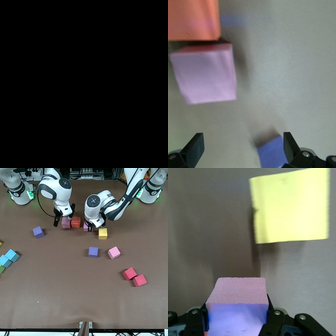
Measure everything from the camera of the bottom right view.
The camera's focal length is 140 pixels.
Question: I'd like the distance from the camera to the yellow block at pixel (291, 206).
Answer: around 4.6 in

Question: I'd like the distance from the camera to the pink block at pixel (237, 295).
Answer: around 5.0 in

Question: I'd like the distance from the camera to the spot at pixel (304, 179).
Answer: around 4.4 in

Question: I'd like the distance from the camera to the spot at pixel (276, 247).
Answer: around 7.2 in

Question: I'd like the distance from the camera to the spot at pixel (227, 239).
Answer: around 7.4 in

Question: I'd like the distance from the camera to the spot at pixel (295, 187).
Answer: around 4.4 in

